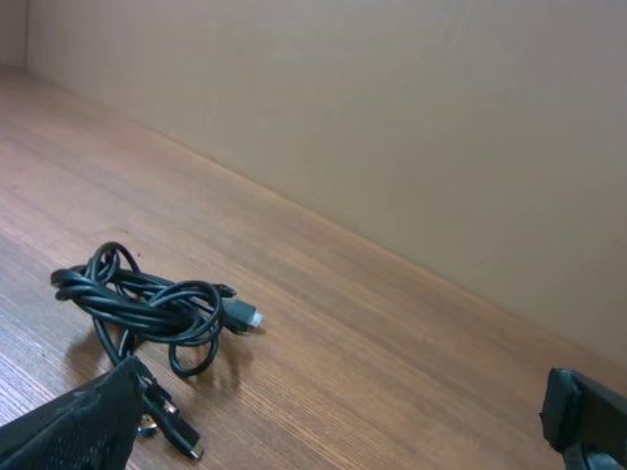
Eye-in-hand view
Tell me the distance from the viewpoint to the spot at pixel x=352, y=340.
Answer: The camera is 430 millimeters from the spot at pixel x=352, y=340.
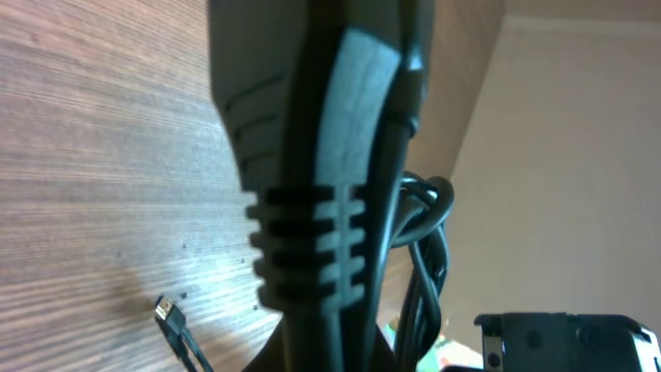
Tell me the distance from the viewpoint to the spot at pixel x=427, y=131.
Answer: The camera is 604 millimeters from the spot at pixel x=427, y=131.
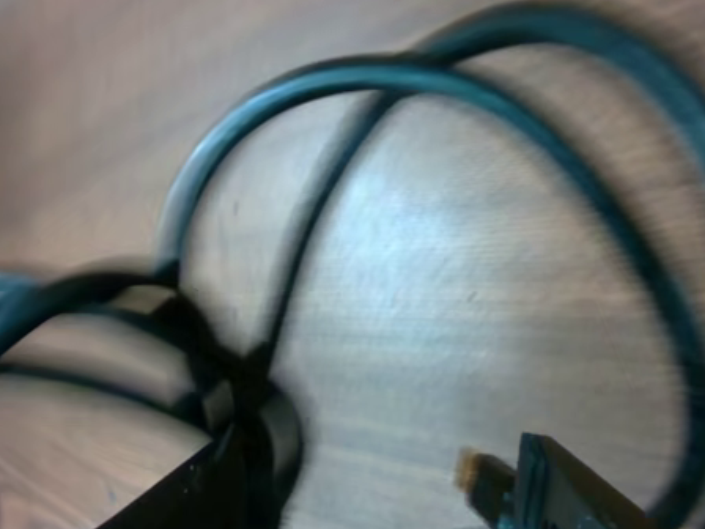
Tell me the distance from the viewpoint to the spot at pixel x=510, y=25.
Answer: The camera is 241 millimeters from the spot at pixel x=510, y=25.
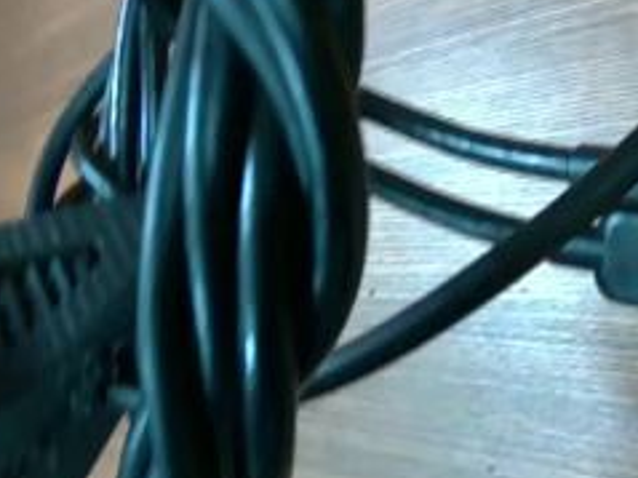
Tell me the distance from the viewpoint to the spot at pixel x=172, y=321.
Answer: The camera is 112 millimeters from the spot at pixel x=172, y=321.
